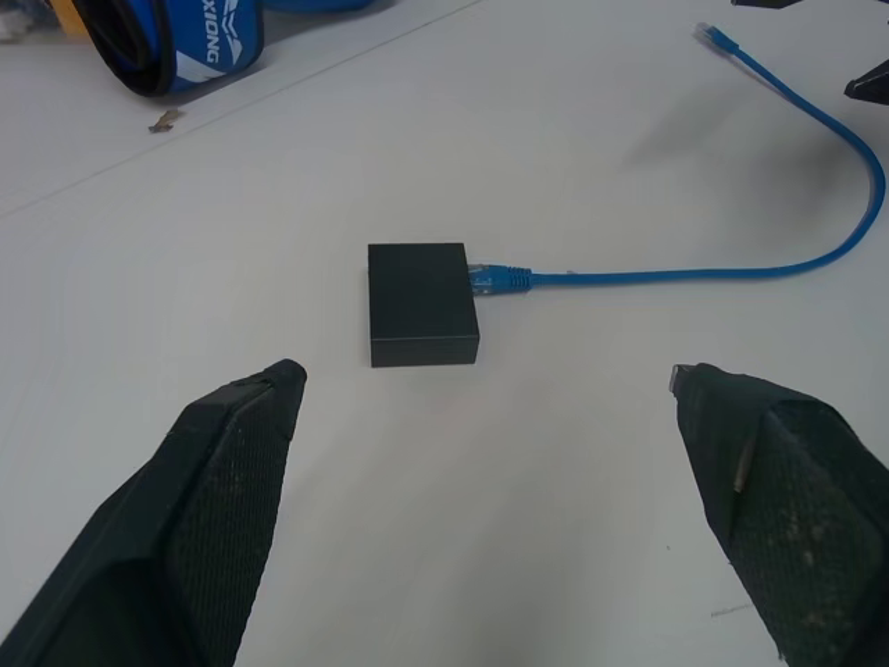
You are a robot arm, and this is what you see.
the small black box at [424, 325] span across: 0.042 metres
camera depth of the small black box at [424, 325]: 0.217 metres
